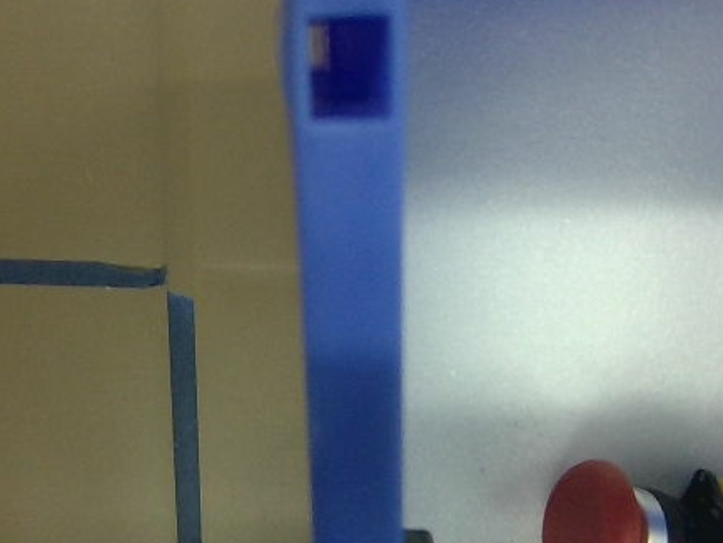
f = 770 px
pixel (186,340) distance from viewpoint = 29.5 cm
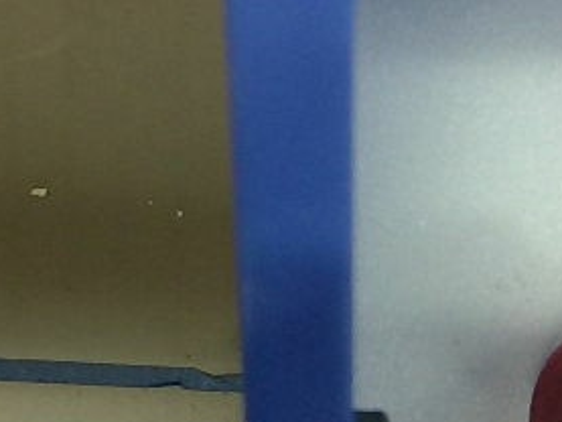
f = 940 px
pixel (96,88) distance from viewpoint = 31.6 cm
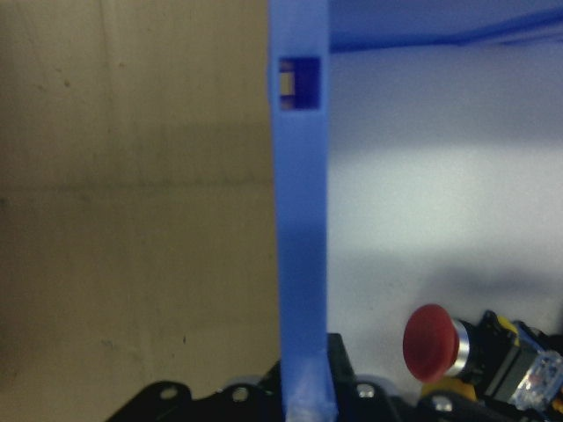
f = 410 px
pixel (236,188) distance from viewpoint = 30.8 cm
